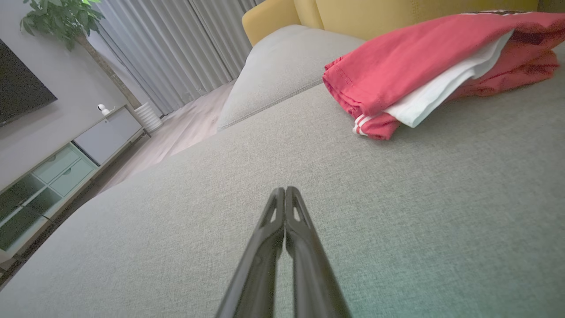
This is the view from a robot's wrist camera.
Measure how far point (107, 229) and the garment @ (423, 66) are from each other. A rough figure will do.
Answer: roughly 46 centimeters
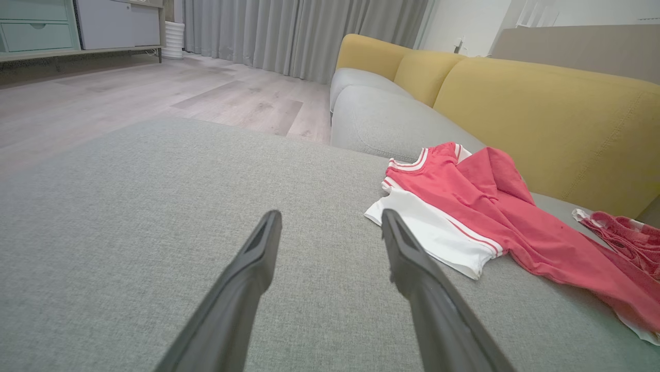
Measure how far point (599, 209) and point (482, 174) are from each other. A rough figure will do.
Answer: roughly 60 centimeters
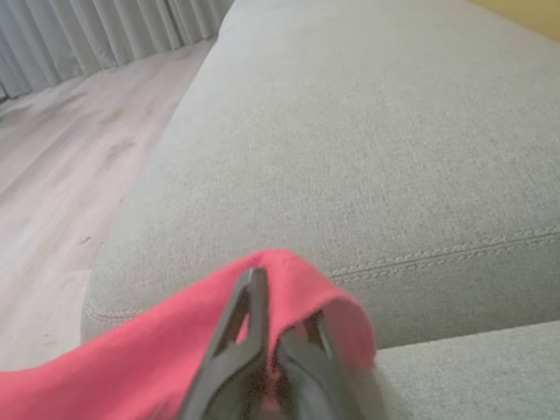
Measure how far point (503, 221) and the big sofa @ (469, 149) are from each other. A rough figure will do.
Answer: roughly 8 centimeters
